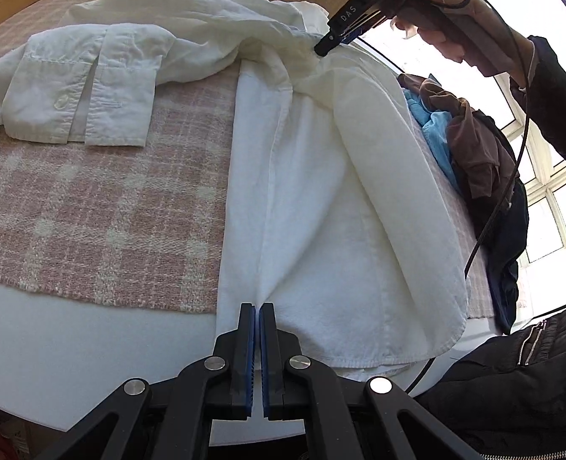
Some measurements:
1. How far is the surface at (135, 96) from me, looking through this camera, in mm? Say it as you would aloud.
One hundred thirty-eight millimetres.
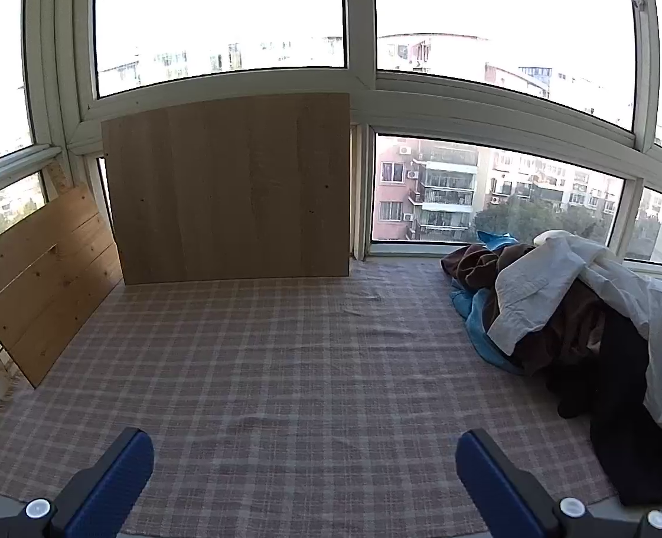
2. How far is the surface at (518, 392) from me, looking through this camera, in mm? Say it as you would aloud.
Five hundred fourteen millimetres.
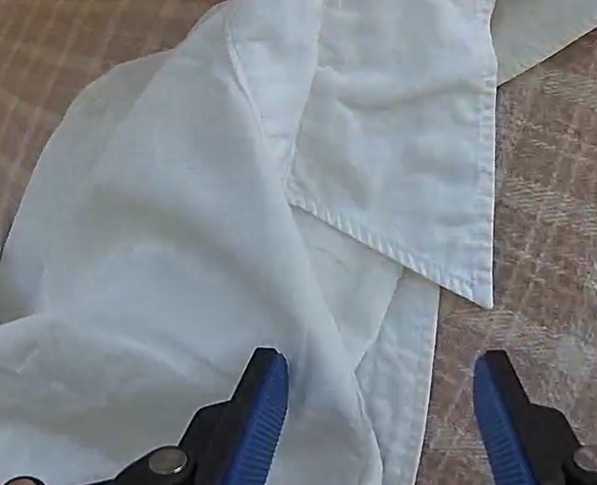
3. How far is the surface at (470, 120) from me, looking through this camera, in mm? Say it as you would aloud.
One hundred sixty-five millimetres.
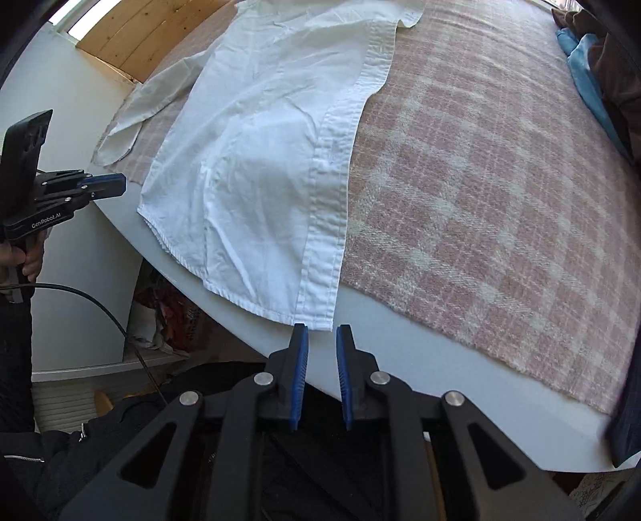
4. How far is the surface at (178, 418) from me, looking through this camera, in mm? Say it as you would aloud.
Fifty-five millimetres.
